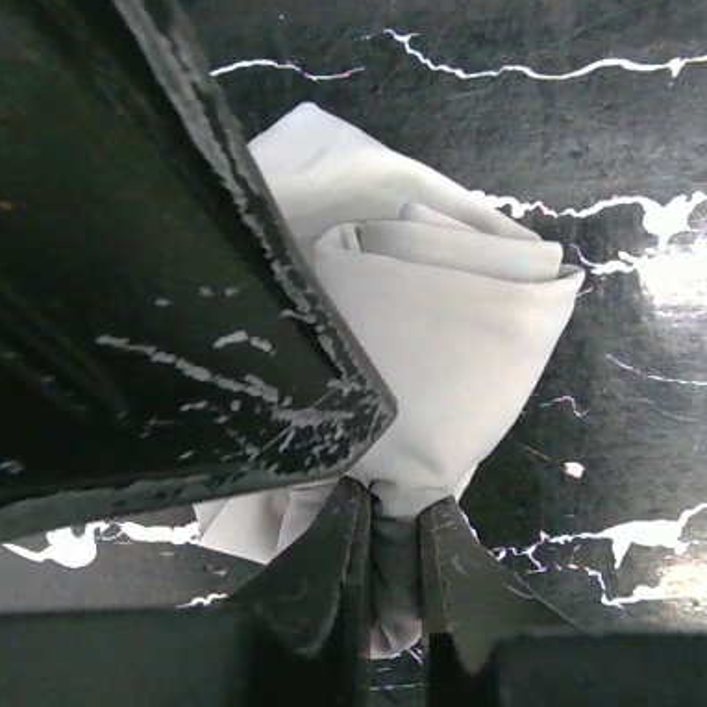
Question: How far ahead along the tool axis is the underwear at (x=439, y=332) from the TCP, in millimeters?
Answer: 5 mm

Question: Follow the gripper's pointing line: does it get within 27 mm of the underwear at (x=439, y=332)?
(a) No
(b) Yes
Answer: a

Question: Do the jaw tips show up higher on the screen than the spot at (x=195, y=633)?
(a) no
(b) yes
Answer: b

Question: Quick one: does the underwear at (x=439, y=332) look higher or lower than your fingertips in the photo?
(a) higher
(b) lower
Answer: a

